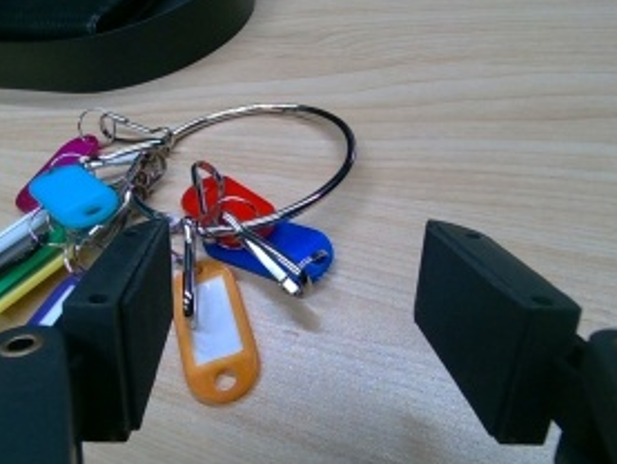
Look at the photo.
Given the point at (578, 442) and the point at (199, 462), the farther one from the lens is the point at (199, 462).
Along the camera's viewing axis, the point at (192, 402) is 13.0cm out.
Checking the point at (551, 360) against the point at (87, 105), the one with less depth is the point at (551, 360).
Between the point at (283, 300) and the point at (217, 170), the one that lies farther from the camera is the point at (217, 170).
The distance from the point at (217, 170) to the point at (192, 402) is 8.4cm.
